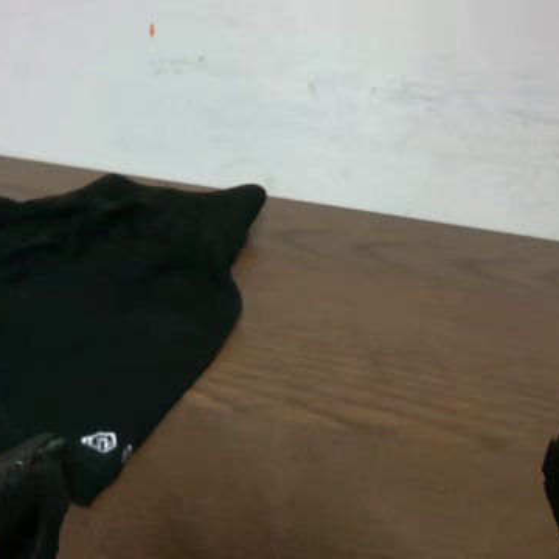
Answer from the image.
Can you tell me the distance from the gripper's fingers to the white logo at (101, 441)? ~8.6 in.
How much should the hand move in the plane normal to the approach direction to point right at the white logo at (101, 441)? 4.5 in to the left; 5.0 in down.
